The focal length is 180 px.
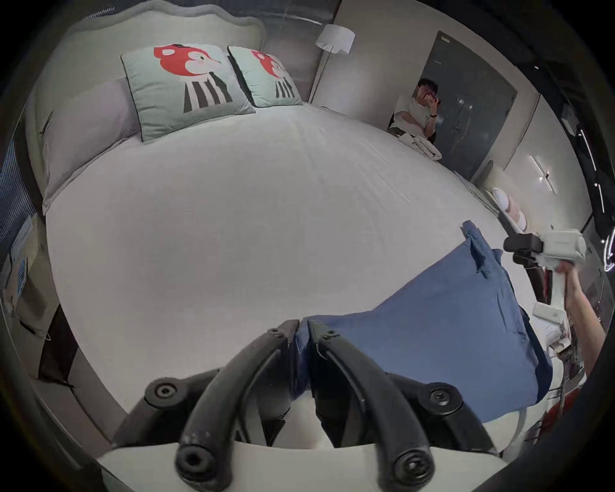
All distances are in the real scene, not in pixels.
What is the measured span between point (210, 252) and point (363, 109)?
2764 millimetres

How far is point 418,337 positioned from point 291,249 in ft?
0.54

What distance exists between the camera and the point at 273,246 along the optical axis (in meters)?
0.19

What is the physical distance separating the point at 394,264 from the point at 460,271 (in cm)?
13.6

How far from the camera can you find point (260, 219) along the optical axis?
0.689 ft

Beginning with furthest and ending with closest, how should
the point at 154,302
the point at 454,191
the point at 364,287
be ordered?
the point at 454,191 → the point at 364,287 → the point at 154,302

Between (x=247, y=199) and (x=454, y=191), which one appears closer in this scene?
(x=247, y=199)

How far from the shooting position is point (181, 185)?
0.22 m

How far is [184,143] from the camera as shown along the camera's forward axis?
301 mm

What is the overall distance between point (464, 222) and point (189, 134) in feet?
2.49

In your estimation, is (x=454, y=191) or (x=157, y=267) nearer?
(x=157, y=267)

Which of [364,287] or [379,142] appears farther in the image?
[379,142]

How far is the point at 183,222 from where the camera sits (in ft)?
0.59

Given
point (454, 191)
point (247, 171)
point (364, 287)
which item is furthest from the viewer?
point (454, 191)

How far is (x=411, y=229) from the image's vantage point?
275 millimetres

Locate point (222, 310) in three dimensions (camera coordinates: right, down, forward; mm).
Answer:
(-72, 54, 137)

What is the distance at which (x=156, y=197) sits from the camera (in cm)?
19.2

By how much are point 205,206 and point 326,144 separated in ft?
1.18

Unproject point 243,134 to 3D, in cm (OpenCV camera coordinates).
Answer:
(-15.7, -27.4, 37.5)

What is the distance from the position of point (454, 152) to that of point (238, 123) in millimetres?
2995

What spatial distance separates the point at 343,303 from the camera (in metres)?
0.17

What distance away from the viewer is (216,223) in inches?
7.51

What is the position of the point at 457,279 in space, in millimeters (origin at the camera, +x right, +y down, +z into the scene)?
(224, 50, 209)
